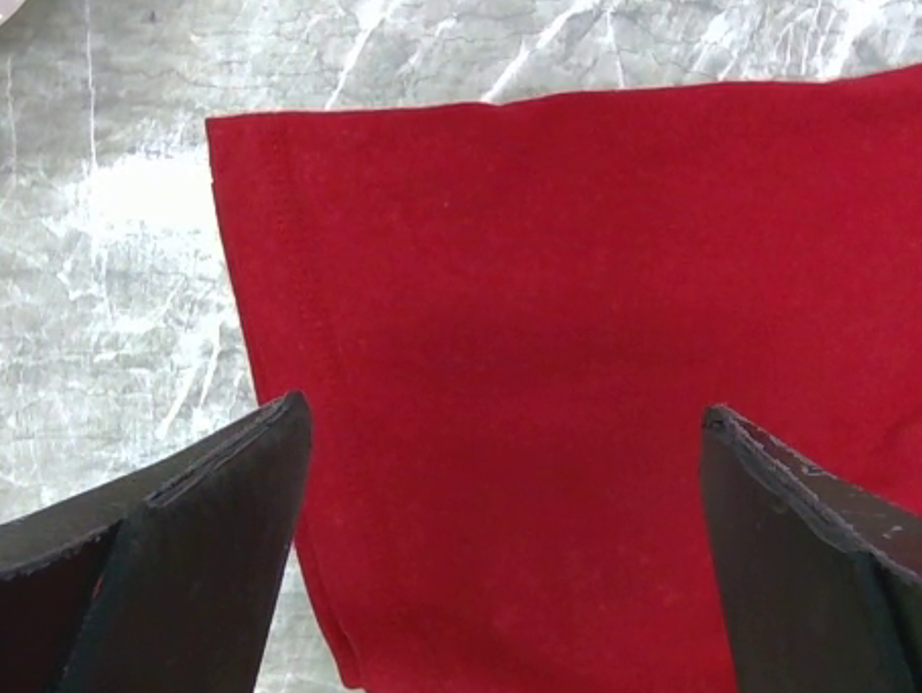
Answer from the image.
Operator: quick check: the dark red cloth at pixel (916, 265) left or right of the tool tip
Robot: Right, that's it.
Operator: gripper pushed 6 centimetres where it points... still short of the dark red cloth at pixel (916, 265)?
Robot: Yep
